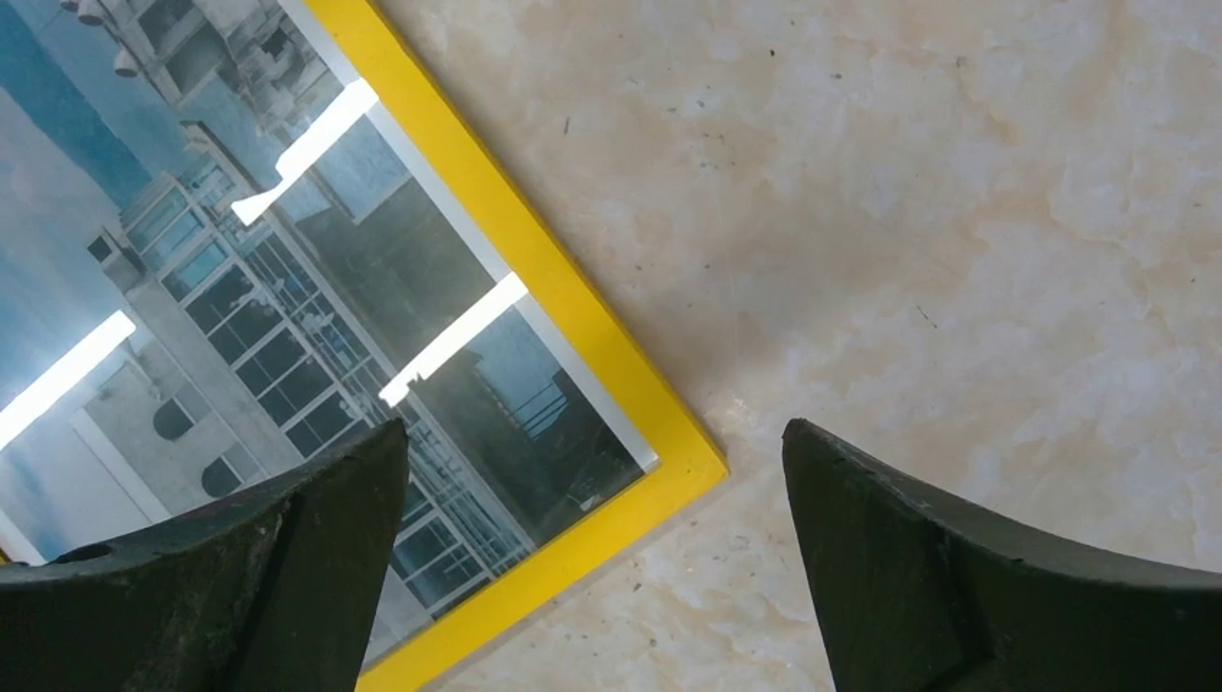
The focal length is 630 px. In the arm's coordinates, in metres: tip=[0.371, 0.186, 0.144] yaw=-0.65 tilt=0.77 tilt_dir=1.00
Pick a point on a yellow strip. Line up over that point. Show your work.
Yellow strip: pixel (689, 472)
Spot straight below the gripper: (620, 369)
Offset right in the picture ≈ 0.030 m
Offset up in the picture ≈ -0.043 m
Picture right, in the arm's axes = (cos(yaw), sin(yaw)) = (cos(-0.65), sin(-0.65)) = (0.796, -0.605)
Picture up, in the arm's axes = (-sin(yaw), cos(yaw)) = (0.605, 0.796)
Move = offset right × picture right + offset up × picture up = 0.030 × (0.796, -0.605) + (-0.043) × (0.605, 0.796) = (-0.002, -0.052) m
Target = tip + move = (0.371, 0.186) + (-0.002, -0.052) = (0.369, 0.134) m
Length of the move = √((-0.002)² + (-0.052)²) = 0.052 m
Lined up before the move (within 0.02 m)? 0.052 ≥ 0.02, so no
